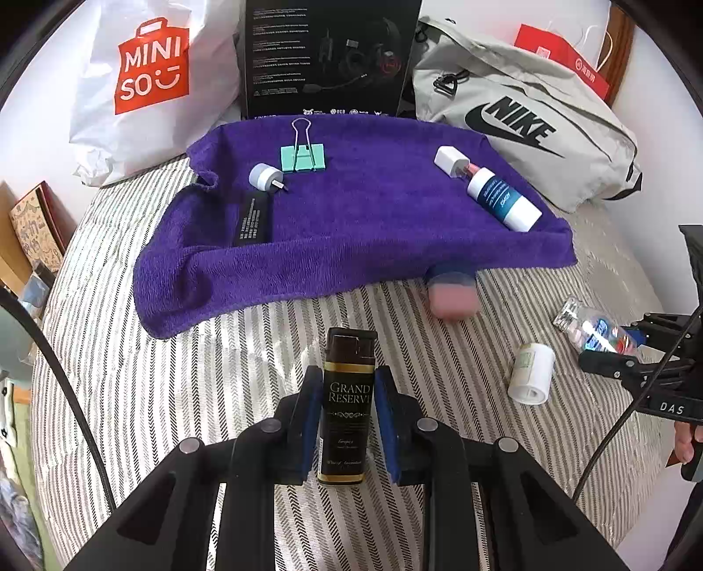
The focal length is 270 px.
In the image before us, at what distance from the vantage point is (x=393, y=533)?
10.1 centimetres

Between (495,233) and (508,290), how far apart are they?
51 millimetres

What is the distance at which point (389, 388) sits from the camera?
0.099 m

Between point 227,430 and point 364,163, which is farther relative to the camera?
point 364,163

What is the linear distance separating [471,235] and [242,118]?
1.039 ft

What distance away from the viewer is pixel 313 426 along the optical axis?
88 mm

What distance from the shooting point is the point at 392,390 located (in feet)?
0.323

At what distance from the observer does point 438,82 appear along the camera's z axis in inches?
10.14

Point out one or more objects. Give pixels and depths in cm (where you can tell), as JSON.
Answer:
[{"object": "teal binder clip", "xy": [303, 154], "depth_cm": 22.4}, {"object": "grey plug", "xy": [266, 176], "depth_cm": 19.3}, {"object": "purple towel", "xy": [352, 220], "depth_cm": 20.2}, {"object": "white roll", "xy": [532, 374], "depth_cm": 12.9}, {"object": "grey Nike bag", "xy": [527, 123], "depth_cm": 23.0}, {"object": "Miniso bag", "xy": [150, 88]}]

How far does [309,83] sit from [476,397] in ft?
1.221

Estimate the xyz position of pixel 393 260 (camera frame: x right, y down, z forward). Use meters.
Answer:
(0.028, -0.027, 0.161)

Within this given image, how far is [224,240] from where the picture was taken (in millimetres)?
171

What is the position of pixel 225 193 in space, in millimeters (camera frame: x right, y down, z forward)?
(-103, -93, 196)

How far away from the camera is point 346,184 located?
22.6 centimetres

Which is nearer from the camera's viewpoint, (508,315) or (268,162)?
(508,315)

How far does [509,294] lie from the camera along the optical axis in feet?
0.618

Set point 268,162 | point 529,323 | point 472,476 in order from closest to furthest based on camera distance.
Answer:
point 472,476 → point 529,323 → point 268,162

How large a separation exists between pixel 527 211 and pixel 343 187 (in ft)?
0.562
